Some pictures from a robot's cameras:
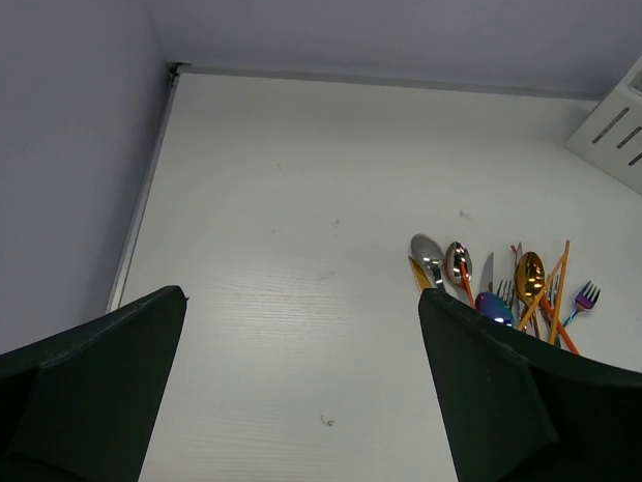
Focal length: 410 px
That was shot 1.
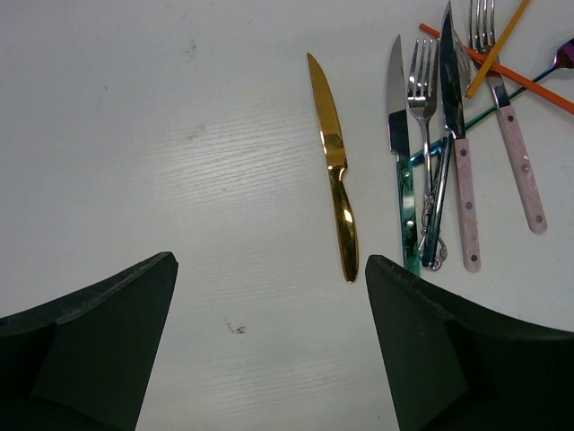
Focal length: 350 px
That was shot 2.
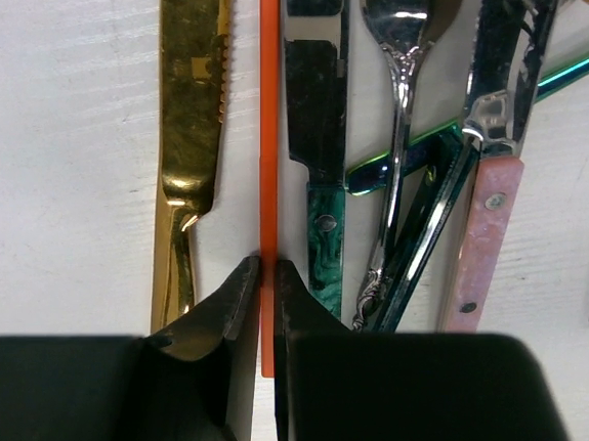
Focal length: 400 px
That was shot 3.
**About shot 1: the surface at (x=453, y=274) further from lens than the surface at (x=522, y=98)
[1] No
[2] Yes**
1

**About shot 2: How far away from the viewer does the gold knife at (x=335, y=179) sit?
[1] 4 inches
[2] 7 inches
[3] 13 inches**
3

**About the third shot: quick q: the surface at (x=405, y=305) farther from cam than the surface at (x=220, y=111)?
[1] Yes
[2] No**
1

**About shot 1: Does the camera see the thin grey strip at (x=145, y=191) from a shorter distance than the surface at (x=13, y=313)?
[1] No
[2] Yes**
1

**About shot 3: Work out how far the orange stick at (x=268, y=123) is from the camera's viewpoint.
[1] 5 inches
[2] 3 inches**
1

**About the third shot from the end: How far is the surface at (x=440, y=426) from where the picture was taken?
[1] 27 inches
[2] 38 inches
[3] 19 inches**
3

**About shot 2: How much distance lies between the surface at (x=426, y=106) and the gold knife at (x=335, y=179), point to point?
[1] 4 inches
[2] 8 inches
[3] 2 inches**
1

